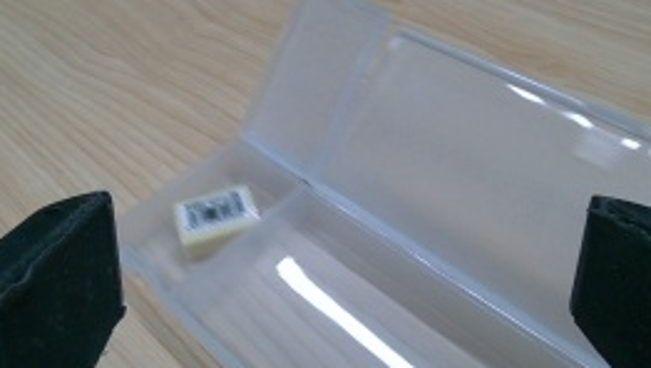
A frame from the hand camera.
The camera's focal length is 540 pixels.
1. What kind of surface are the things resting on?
A light wood-grain surface
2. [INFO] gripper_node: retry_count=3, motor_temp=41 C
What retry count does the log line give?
3
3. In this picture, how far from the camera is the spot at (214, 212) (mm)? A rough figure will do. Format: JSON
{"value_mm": 216}
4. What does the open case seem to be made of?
Clear, slightly frosted plastic
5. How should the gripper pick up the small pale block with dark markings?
Grip its sides gently and lift straight up
